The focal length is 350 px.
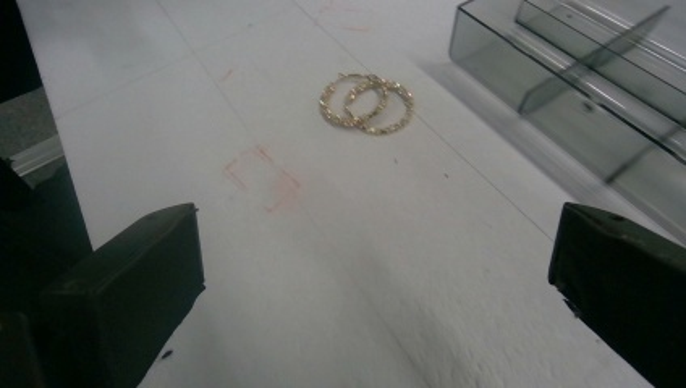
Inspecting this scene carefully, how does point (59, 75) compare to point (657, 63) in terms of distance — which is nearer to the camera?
point (657, 63)

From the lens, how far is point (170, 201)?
20.4 centimetres

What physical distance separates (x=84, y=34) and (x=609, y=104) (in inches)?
15.29

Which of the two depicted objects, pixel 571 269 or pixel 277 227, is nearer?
pixel 571 269

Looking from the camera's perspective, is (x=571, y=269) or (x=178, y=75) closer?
(x=571, y=269)

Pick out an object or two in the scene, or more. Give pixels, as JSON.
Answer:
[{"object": "clear compartment box", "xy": [583, 89]}]

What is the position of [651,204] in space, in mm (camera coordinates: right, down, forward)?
(157, 6, 177)

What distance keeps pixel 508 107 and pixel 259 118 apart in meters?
0.16

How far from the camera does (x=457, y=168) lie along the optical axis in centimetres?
19.8

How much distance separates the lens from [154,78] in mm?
256

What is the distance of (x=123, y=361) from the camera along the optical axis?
2.39 inches

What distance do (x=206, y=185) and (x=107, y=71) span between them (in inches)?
5.58

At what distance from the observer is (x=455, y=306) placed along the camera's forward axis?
162 mm

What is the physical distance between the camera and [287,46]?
26.2 centimetres

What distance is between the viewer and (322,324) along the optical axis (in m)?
0.16

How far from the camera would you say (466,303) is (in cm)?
16.3

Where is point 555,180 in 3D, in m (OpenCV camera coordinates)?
(0.116, -0.007, 0.190)

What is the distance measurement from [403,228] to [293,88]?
12.5cm
